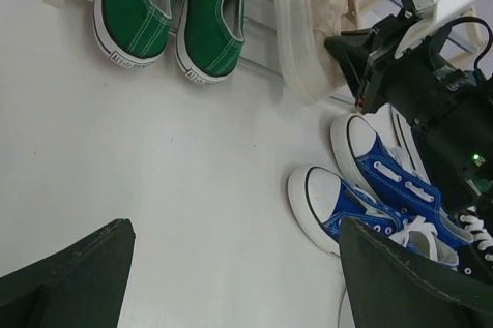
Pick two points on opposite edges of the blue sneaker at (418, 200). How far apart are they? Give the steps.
Physical span ≈ 25.2 cm
Opposite edges: (332, 129), (470, 243)
Span in the image = sqrt((470 - 332)^2 + (243 - 129)^2) = 179 px
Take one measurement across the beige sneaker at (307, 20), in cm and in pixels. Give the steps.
Physical span ≈ 10.0 cm
Opposite edges: (277, 23), (359, 16)
Span in the image = sqrt((359 - 277)^2 + (23 - 16)^2) = 82 px
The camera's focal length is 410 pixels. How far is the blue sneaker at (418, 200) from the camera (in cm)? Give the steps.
Depth = focal length * physical span / span in the image = 410 * 25.2 / 179 = 57.7 cm
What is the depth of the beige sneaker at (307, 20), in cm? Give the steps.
Depth = focal length * physical span / span in the image = 410 * 10.0 / 82 = 50.0 cm
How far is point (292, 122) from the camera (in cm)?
54.0
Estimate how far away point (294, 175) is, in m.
0.484
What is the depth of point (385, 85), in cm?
36.6
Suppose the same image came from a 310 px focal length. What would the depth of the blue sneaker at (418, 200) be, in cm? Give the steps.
Depth = focal length * physical span / span in the image = 310 * 25.2 / 179 = 43.6 cm
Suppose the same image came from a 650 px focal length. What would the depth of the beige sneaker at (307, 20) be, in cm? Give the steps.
Depth = focal length * physical span / span in the image = 650 * 10.0 / 82 = 79.3 cm
